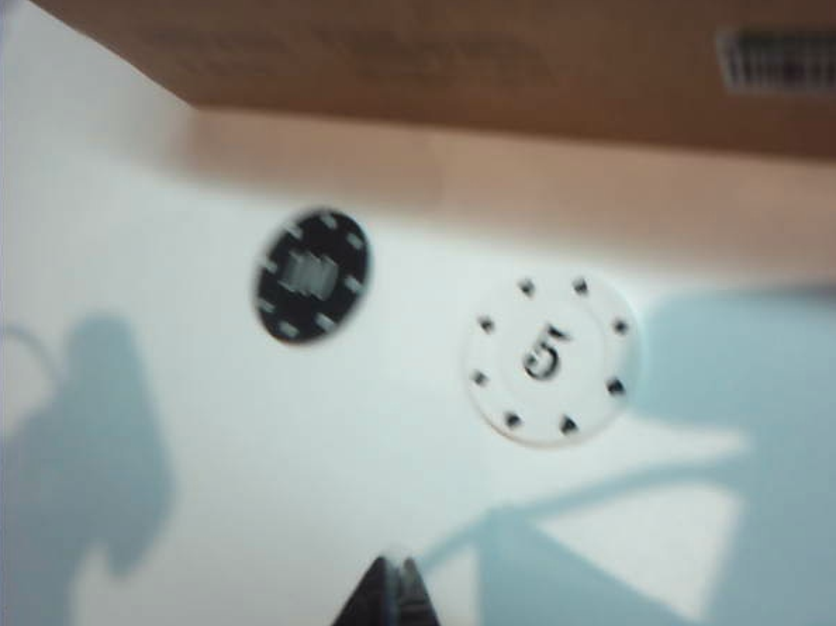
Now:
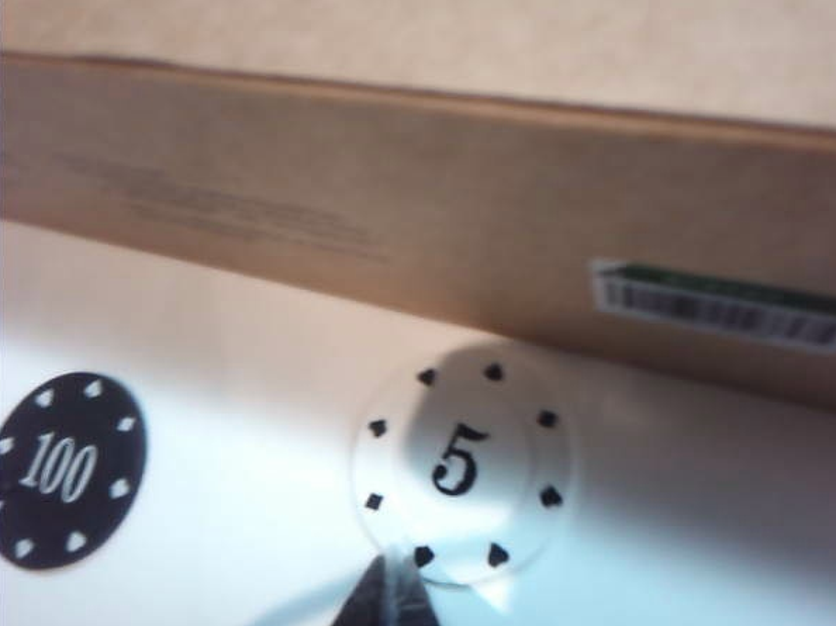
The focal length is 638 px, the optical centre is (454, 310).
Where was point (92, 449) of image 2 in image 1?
[334, 265]
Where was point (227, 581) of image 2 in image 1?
[435, 347]
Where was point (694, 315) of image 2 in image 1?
[802, 82]
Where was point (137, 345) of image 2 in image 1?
[361, 190]
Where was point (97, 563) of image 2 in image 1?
[343, 341]
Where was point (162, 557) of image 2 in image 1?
[388, 334]
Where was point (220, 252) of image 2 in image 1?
[422, 105]
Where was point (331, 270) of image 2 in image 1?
[509, 104]
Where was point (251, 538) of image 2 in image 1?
[451, 317]
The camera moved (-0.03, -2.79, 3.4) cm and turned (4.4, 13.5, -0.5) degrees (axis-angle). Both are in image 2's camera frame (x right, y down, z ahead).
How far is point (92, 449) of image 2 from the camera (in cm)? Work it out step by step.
Same point in image 1: (334, 265)
Lens distortion: small
Corrected for the turn = (334, 265) rotated by (-4.4, -13.5, 0.5) degrees = (169, 311)
Parallax in y = 311 - 449 = -138 px
Pixels from centre = 311 - 310 = 1 px
Depth = (focal length * move down - pixels from centre * move ahead) / parallax = (638 * (-2.79) - 1 * 3.4) / (-138) = (-1780.02 - 3.4) / (-138) = -1783.42 / (-138) = 12.9 cm
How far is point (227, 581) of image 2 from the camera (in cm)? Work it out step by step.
Same point in image 1: (435, 347)
Lens distortion: small
Corrected for the turn = (435, 347) rotated by (-4.4, -13.5, 0.5) degrees = (279, 398)
Parallax in y = 398 - 581 = -183 px
Pixels from centre = 398 - 310 = 88 px
Depth = (focal length * move down - pixels from centre * move ahead) / parallax = (638 * (-2.79) - 88 * 3.4) / (-183) = (-1780.02 - 299.2) / (-183) = -2079.22 / (-183) = 11.4 cm
